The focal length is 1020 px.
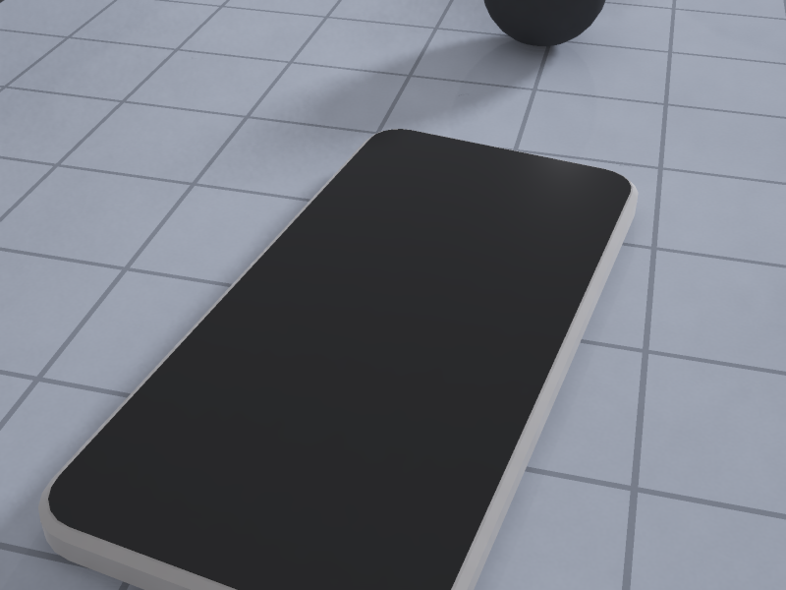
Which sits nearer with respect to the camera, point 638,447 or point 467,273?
point 638,447

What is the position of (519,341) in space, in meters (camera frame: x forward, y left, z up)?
(0.211, -0.026, -0.010)

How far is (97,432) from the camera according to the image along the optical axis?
189mm

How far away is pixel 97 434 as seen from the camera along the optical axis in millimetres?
189

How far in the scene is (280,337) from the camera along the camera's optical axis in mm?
211

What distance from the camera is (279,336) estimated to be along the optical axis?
0.212m

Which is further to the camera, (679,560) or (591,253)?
(591,253)

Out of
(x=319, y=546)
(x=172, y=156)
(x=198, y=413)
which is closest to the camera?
(x=319, y=546)

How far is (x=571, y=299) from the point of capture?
222mm

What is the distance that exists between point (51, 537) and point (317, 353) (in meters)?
0.062

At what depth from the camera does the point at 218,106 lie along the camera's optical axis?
314 mm

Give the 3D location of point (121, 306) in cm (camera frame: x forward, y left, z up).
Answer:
(23.3, 6.2, -0.3)

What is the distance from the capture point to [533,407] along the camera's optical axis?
195 mm

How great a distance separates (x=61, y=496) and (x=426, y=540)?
6.4cm

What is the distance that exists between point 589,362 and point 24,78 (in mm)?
214

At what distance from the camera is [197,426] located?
190 millimetres
